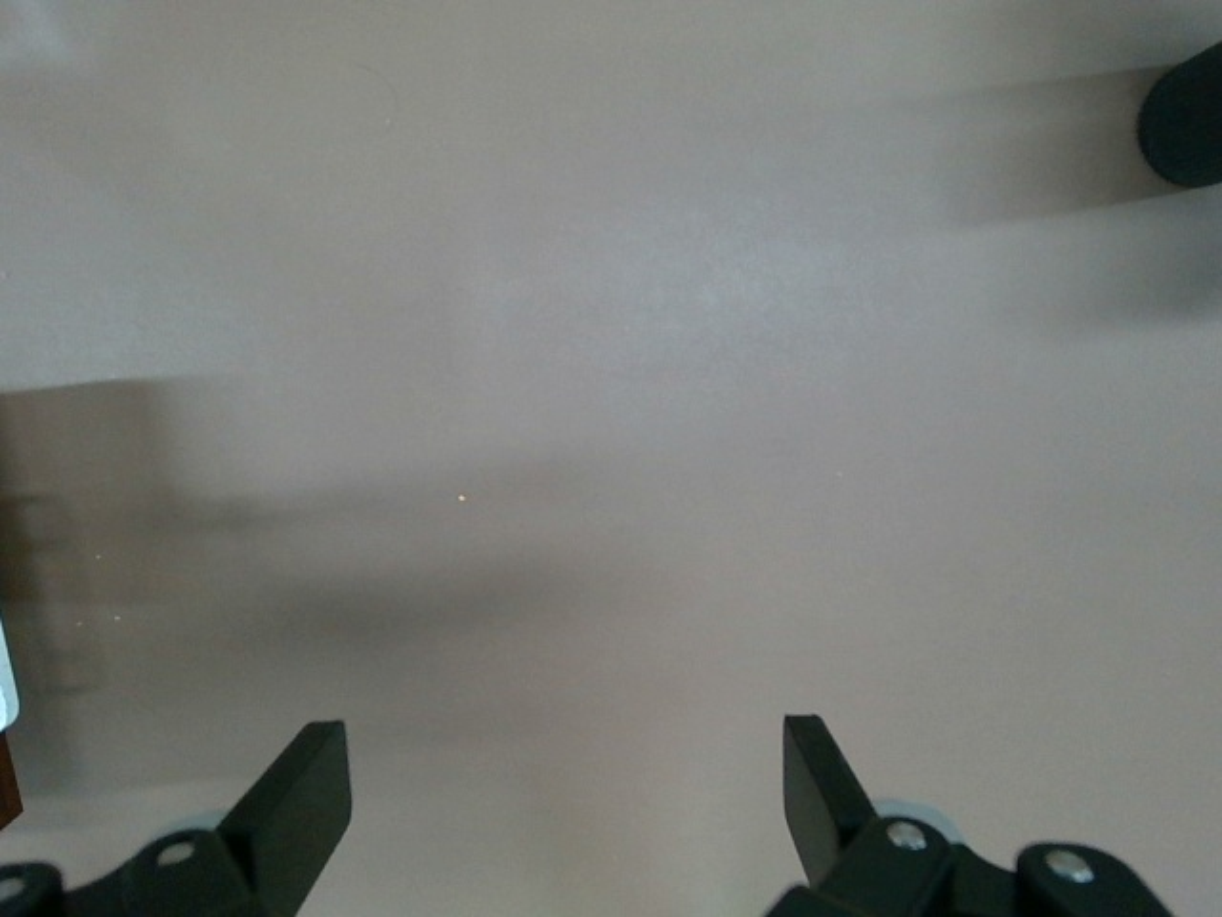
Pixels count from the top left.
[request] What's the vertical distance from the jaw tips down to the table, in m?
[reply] I'd estimate 0.446m.
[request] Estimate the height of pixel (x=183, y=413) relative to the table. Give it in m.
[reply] It's 0.000m up.
